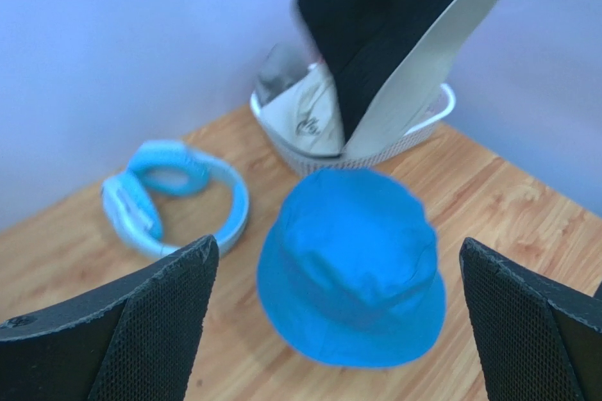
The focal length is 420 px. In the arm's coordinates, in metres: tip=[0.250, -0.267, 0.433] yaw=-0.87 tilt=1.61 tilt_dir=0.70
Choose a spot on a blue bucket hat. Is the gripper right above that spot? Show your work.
Blue bucket hat: at (349, 280)
Going straight down, the gripper lands: below the picture
Gap right in the picture ≈ 0.024 m
Gap up in the picture ≈ 0.115 m
Picture right, in the arm's axes = (cos(yaw), sin(yaw)) = (cos(-0.87), sin(-0.87)) = (0.645, -0.764)
Picture up, in the arm's axes = (-sin(yaw), cos(yaw)) = (0.764, 0.645)
Move = gap right × picture right + gap up × picture up = 0.024 × (0.645, -0.764) + 0.115 × (0.764, 0.645) = (0.103, 0.056) m
Goal = tip + move = (0.250, -0.267) + (0.103, 0.056) = (0.353, -0.211) m
Length of the move = √(0.103² + 0.056²) = 0.117 m
Lined up (within 0.02 m)? 0.117 ≥ 0.02, so no
